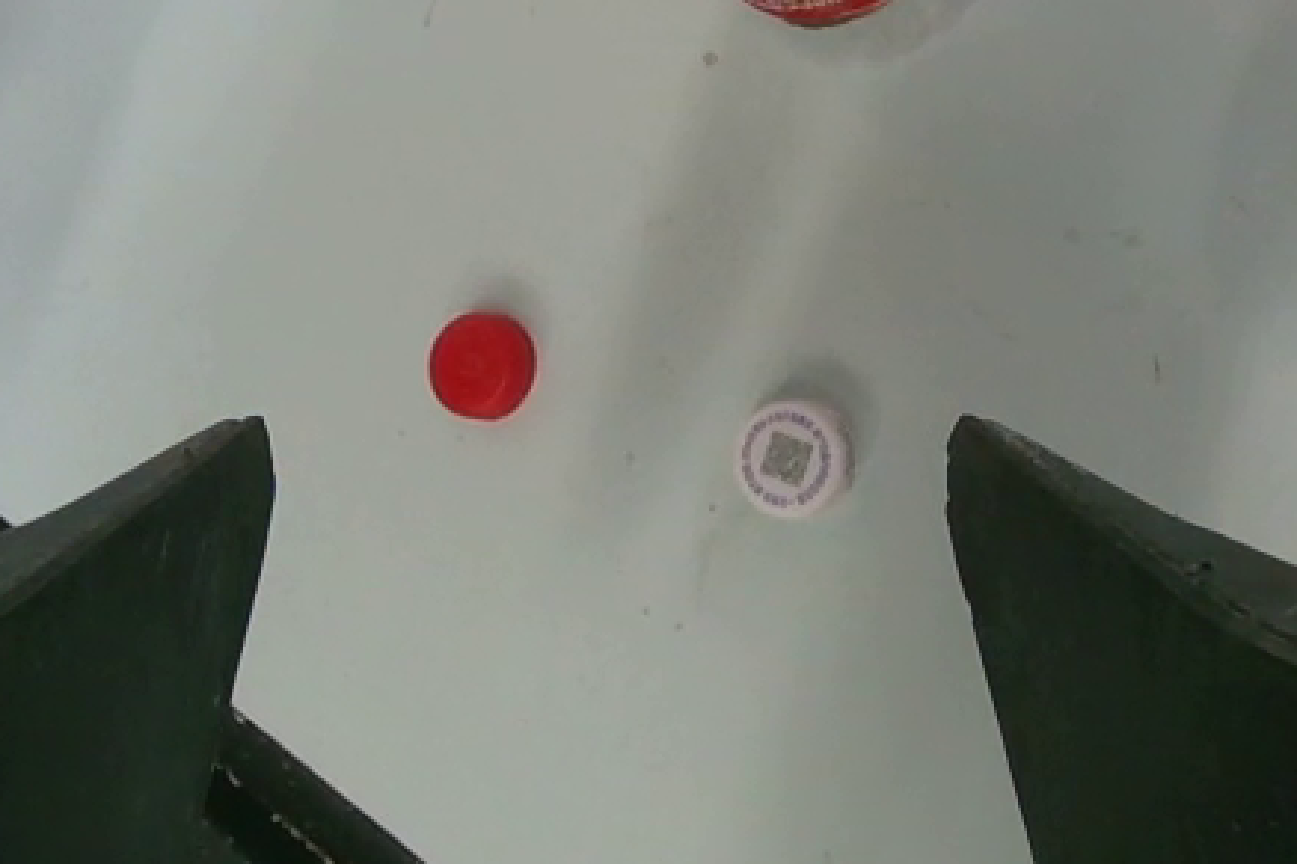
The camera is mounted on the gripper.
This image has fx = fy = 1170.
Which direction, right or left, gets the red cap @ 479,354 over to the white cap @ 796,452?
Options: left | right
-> right
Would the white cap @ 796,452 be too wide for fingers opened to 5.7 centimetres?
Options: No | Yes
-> No
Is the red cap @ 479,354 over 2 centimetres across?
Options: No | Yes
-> Yes
